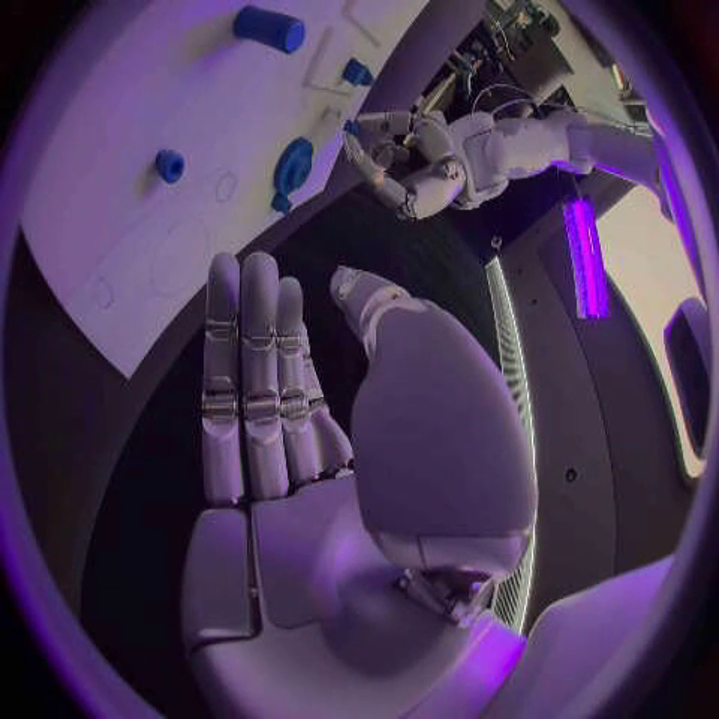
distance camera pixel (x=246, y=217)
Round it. Roughly 0.19 m
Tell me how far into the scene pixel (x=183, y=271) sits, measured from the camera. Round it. Roughly 0.14 m
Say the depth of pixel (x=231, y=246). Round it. Roughly 0.20 m
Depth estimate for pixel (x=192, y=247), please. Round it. Roughly 0.14 m
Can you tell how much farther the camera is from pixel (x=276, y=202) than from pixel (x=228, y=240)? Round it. Roughly 0.03 m
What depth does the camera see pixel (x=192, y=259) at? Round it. Roughly 0.15 m
